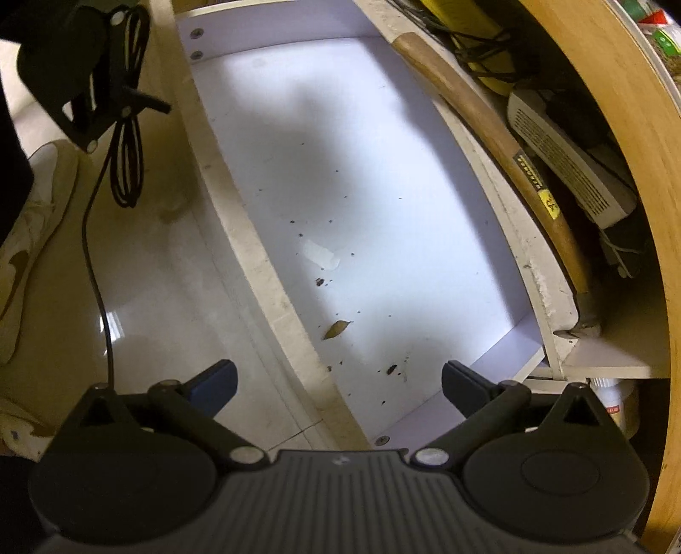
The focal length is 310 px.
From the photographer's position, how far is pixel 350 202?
273 mm

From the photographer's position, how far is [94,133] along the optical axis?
0.369 feet

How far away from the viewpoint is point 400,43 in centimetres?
19.2

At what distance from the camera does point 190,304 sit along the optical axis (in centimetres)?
30.7

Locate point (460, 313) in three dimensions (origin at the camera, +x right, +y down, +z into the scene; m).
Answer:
(0.121, 0.025, 0.297)

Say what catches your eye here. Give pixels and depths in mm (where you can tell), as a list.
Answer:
- small pale scrap [321, 255]: 258 mm
- looped black cable [128, 149]
- white shoe [26, 239]
- pale tiled floor [170, 298]: 300 mm
- wooden handle [511, 141]: 206 mm
- dry leaf [337, 329]: 254 mm

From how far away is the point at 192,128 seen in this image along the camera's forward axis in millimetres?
153

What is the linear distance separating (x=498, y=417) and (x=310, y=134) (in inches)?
10.80

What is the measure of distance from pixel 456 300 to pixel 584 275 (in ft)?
0.43

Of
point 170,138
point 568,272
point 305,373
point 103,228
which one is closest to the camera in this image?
point 305,373

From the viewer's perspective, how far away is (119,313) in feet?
0.91

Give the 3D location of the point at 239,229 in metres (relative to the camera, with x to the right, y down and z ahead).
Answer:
(-0.051, -0.030, 0.157)

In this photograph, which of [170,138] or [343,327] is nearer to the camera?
[343,327]

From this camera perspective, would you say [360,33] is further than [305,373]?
Yes

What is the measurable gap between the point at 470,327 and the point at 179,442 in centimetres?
29.6

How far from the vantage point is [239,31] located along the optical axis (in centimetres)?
22.4

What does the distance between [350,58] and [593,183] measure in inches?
11.30

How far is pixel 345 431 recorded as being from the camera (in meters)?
0.15
